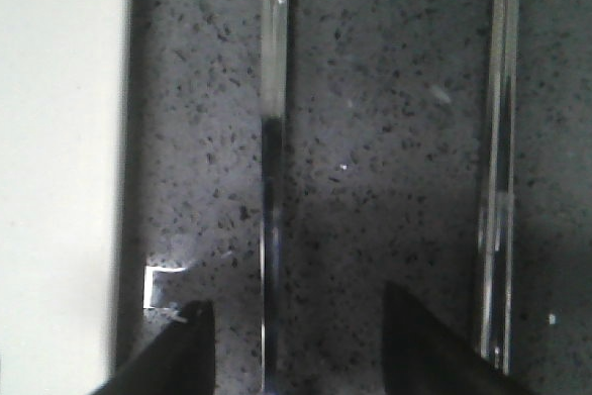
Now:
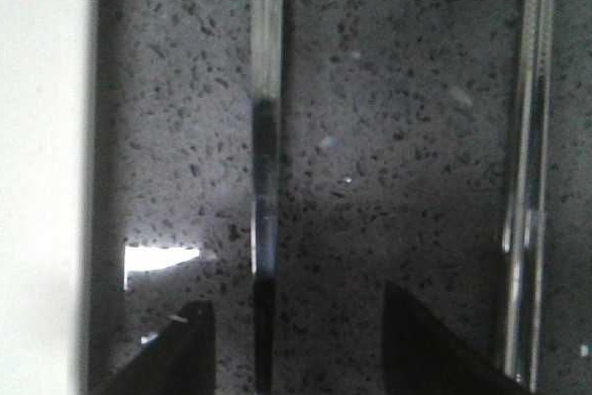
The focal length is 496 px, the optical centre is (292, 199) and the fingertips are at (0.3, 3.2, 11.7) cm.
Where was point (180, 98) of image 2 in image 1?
[199, 95]
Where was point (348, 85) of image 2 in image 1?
[343, 84]
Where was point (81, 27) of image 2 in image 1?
[117, 34]
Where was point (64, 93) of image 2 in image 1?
[100, 91]
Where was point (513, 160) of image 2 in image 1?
[486, 149]
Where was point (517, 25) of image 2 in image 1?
[487, 33]
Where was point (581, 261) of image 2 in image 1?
[547, 238]
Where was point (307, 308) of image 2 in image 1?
[307, 281]
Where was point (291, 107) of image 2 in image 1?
[294, 103]
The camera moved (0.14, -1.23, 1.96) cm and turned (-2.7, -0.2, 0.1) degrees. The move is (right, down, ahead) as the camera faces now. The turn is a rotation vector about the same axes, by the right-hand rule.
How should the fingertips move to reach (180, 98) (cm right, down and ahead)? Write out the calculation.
Match in image 1: (199, 95)
Lens distortion: small
Corrected for the turn = (199, 95) rotated by (2.7, 0.2, -0.1) degrees = (200, 71)
Disparity in y = 71 - 98 = -27 px
Pixels from centre = 71 - 199 = -128 px
Depth = (focal length * move down - pixels from centre * move ahead) / disparity = (496 * (-1.23) - (-128) * 1.96) / (-27) = (-610.08 - (-250.88)) / (-27) = -359.2 / (-27) = 13.3 cm
Right of the camera = (x - centre x) * depth / focal length = (180 - 292) * 13.3 / 496 = -3.0 cm
Down from the camera = (y - centre y) * depth / focal length = (98 - 199) * 13.3 / 496 = -2.7 cm
From the fingertips = (right, down, depth) - fingertips = (-3.0, -2.7, 13.3) - (0.3, 3.2, 11.7) = (-3.3, -5.9, 1.6) cm
Would the fingertips close on that exact spot? no
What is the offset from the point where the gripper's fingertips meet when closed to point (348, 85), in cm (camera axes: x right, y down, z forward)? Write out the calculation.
Match in image 1: (343, 84)
Lens distortion: small
Corrected for the turn = (343, 84) rotated by (2.7, 0.2, -0.1) degrees = (345, 59)
Disparity in y = 59 - 85 = -26 px
Pixels from centre = 59 - 199 = -140 px
Depth = (focal length * move down - pixels from centre * move ahead) / disparity = (496 * (-1.23) - (-140) * 1.96) / (-26) = (-610.08 - (-274.4)) / (-26) = -335.68 / (-26) = 12.9 cm
Right of the camera = (x - centre x) * depth / focal length = (348 - 292) * 12.9 / 496 = 1.5 cm
Down from the camera = (y - centre y) * depth / focal length = (85 - 199) * 12.9 / 496 = -3.0 cm
From the fingertips = (right, down, depth) - fingertips = (1.5, -3.0, 12.9) - (0.3, 3.2, 11.7) = (1.2, -6.2, 1.2) cm
Would the fingertips close on that exact spot? no
